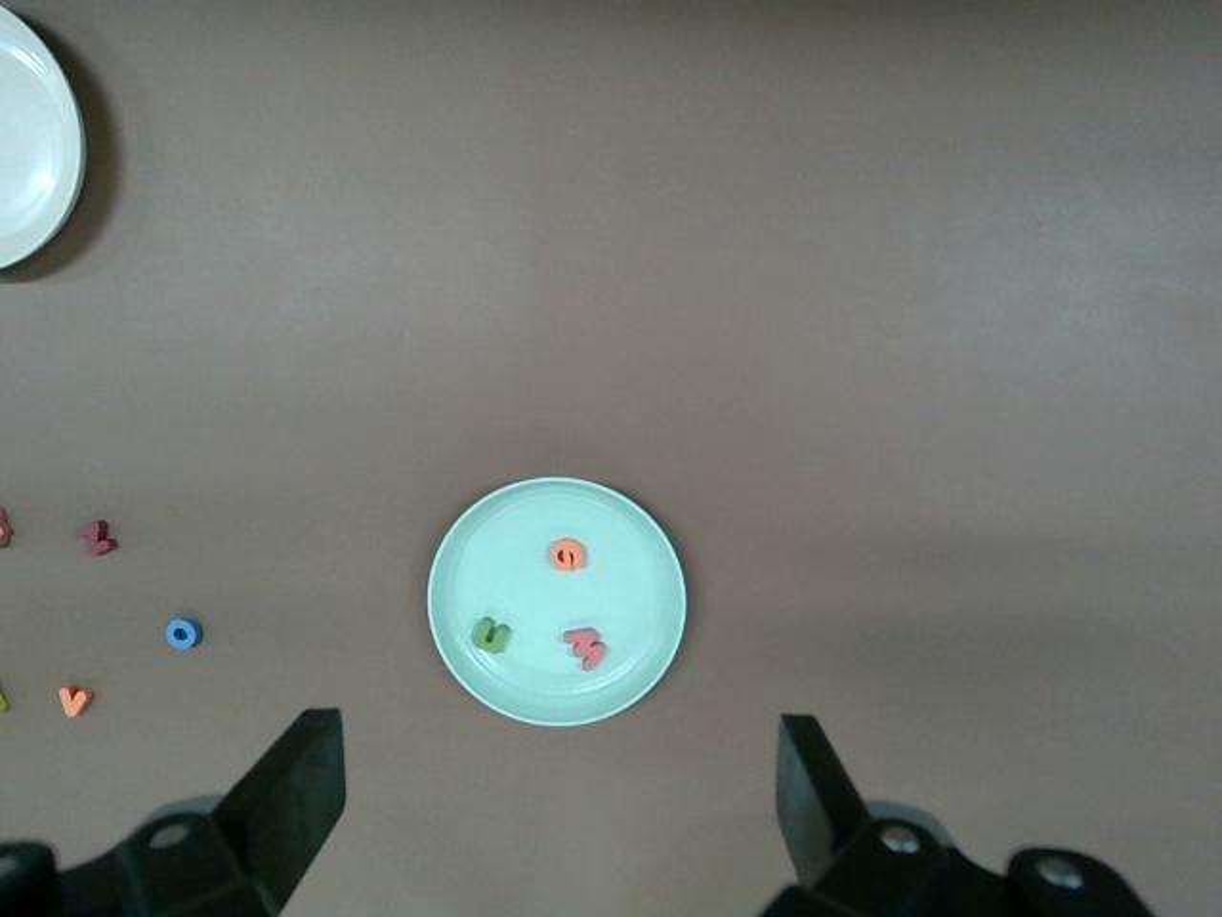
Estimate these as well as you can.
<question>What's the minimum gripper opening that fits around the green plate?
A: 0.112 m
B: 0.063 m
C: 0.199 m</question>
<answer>C</answer>
